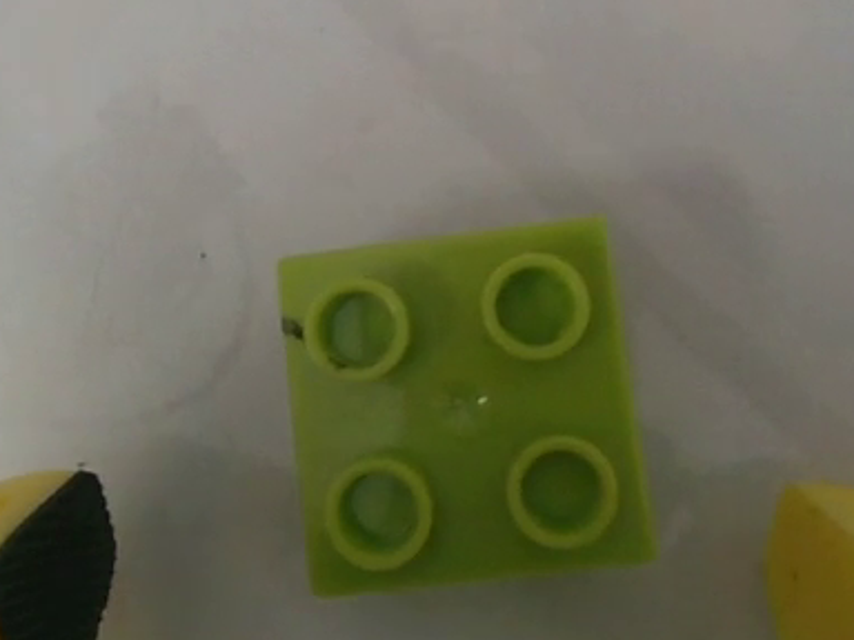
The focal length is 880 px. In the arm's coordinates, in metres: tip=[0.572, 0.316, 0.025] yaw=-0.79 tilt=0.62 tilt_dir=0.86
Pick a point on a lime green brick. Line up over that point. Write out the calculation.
Lime green brick: at (463, 405)
Spot straight below the gripper: (437, 516)
Gap right in the image ≈ 0.003 m
Gap up in the image ≈ 0.013 m
Image right, in the arm's axes = (cos(yaw), sin(yaw)) = (cos(-0.79), sin(-0.79)) = (0.704, -0.710)
Image up, in the arm's axes = (-sin(yaw), cos(yaw)) = (0.710, 0.704)
Move = gap right · image right + gap up · image up = 0.003 · (0.704, -0.710) + 0.013 · (0.710, 0.704) = (0.011, 0.007) m
Goal = tip + move = (0.572, 0.316) + (0.011, 0.007) = (0.583, 0.323) m
Length of the move = √(0.011² + 0.007²) = 0.013 m
Lined up to begin with (within 0.02 m)? 0.013 < 0.02, so yes
